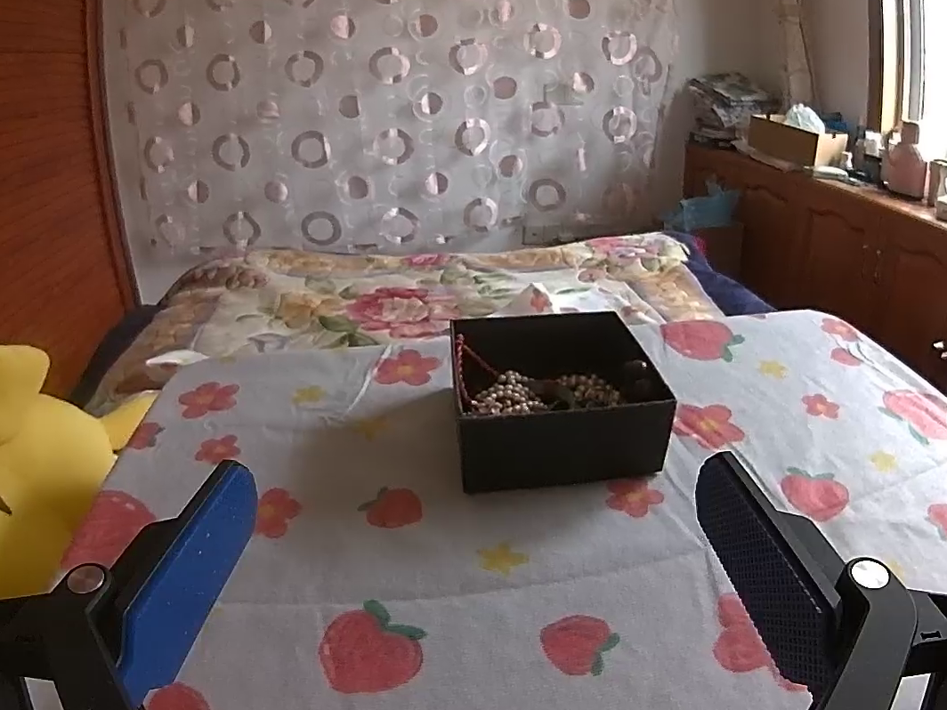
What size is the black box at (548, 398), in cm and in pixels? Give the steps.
Physical size ≈ 13.6 cm
Endpoints: (454, 407), (668, 388)
Size in the image = sqrt((668 - 454)^2 + (407 - 388)^2) = 215 px
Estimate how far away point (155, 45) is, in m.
1.696
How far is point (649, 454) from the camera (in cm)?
31.4
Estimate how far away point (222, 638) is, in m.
0.211
